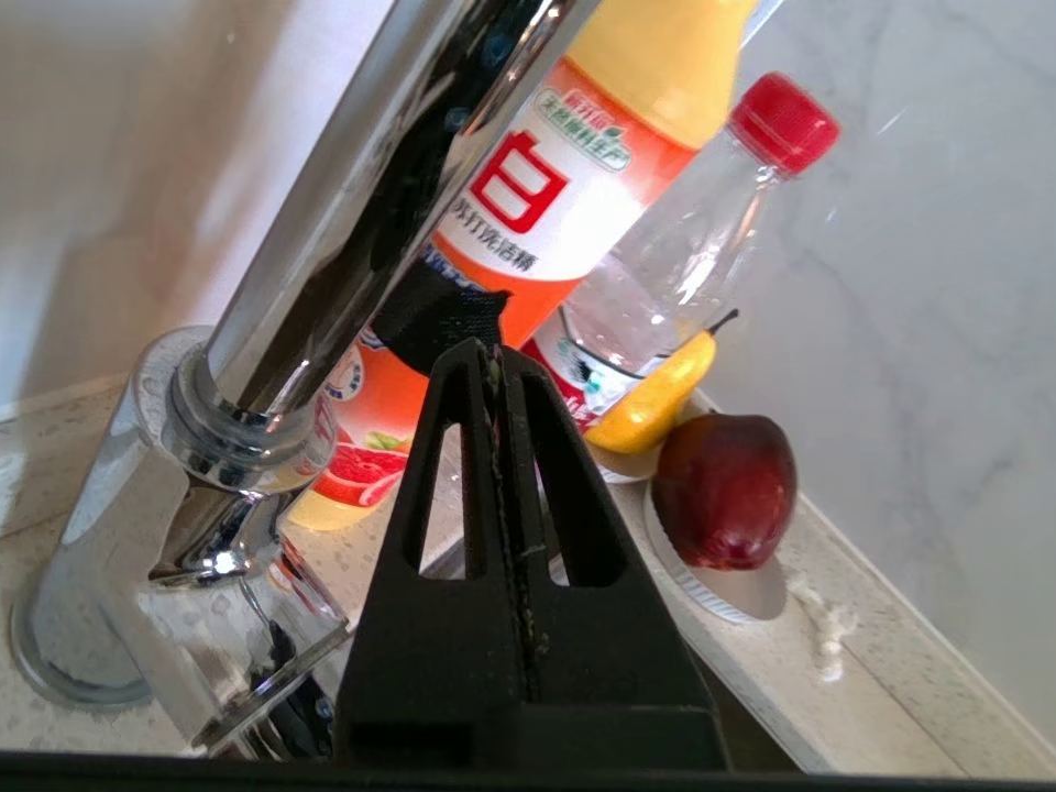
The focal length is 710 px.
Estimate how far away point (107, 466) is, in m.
0.148
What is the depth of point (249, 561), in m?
0.155
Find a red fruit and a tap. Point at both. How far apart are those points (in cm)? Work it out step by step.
Red fruit: pixel (725, 476), depth ≈ 36.9 cm
Tap: pixel (178, 608), depth ≈ 15.0 cm
Difference in the image plane ≈ 21.0 cm
Depth difference = 36.9 - 15.0 = 21.9 cm
Distance = √(difference in the image plane² + depth difference²) = √(21.0² + 21.9²) = 30.3 cm
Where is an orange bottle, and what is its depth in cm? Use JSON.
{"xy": [623, 113], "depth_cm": 16.1}
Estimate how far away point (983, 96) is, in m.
0.340
